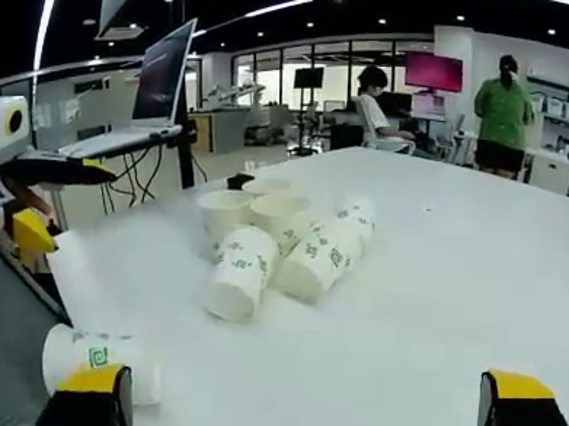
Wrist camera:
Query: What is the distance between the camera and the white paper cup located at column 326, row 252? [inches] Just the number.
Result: 12.1
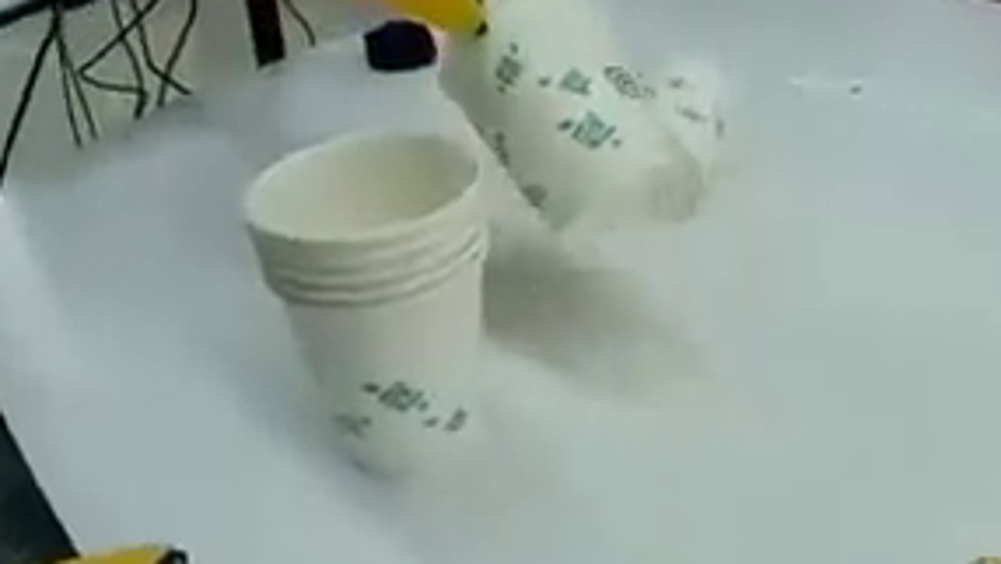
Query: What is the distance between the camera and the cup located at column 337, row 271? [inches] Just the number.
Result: 7.9
